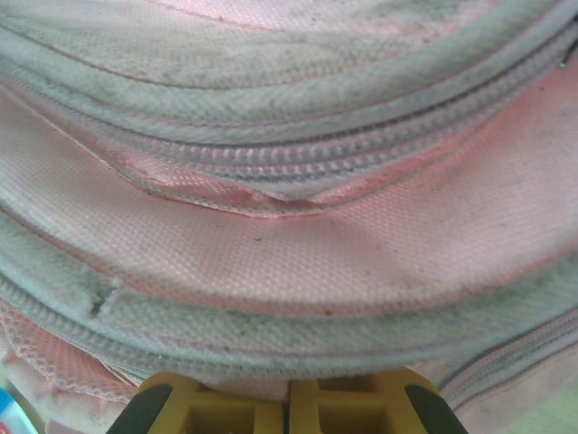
How far is the spot at (311, 372) to the spot at (287, 404) in cm? -> 0.6
Is it more than 4.4 centimeters from the camera to the spot at (236, 378)? (Y/N) -> Y.
Work out how far the spot at (190, 375) is from the spot at (228, 367). (in cm) -> 0.8
Length of the straight line joining the spot at (236, 378) and the spot at (343, 379) in cm? -> 2.1
From this vantage point, how far off is the spot at (190, 375) in cm? -> 6.4
Is the spot at (359, 402) less than 3.8 centimeters from the camera? (Y/N) -> N.
